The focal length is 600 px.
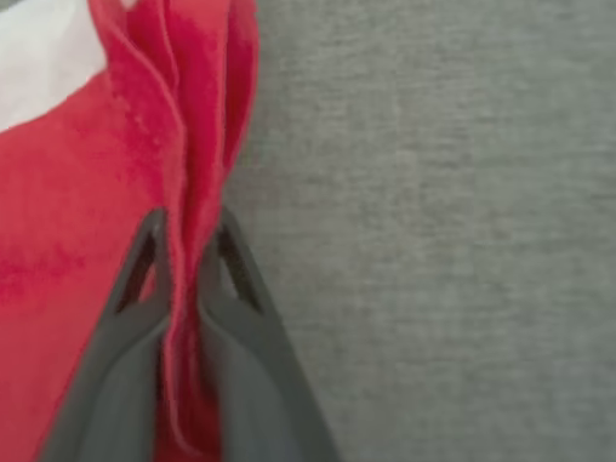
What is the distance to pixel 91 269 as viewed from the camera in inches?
4.19

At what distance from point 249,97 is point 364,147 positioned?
0.073ft

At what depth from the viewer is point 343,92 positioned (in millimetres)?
115

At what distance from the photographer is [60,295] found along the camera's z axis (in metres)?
0.106

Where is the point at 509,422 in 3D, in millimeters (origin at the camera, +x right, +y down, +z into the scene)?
(29, 28, 100)

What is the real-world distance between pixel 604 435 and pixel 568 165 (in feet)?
0.134

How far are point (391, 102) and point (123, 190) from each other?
0.052 metres

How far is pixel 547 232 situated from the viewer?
0.107m

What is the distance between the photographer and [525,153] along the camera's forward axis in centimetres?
11.0

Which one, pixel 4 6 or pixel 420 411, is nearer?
pixel 420 411

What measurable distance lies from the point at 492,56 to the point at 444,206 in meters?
0.030

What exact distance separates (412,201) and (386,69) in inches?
1.02

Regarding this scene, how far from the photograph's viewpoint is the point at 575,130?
4.34 inches

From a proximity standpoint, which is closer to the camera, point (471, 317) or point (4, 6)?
point (471, 317)

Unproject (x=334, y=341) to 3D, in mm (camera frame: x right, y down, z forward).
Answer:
(4, 18, 104)

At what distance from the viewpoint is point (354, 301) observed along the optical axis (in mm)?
106

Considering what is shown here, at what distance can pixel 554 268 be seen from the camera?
0.345 feet

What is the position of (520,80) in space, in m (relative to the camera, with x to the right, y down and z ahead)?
(0.036, -0.026, 0.113)

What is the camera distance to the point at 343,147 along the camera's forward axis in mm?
112
